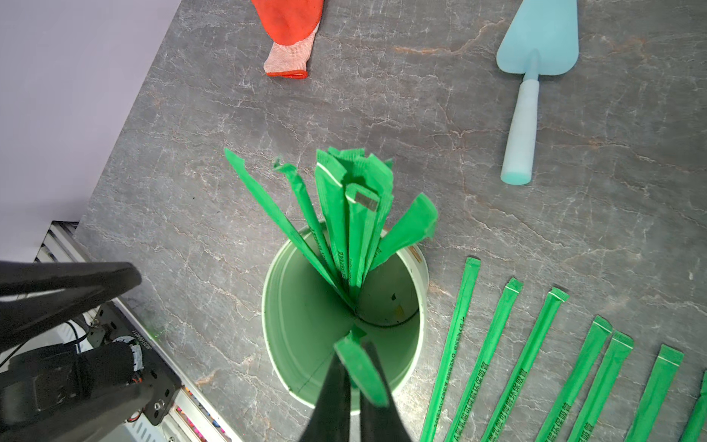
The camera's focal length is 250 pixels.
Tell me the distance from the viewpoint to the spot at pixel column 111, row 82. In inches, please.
17.1 inches
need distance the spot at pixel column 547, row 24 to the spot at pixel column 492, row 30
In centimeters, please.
5.2 centimeters
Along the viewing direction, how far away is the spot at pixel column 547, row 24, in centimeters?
25.4 centimeters
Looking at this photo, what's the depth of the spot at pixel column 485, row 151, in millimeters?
276 millimeters
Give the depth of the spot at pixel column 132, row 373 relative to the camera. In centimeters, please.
37.9 centimeters
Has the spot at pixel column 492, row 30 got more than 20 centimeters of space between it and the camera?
yep
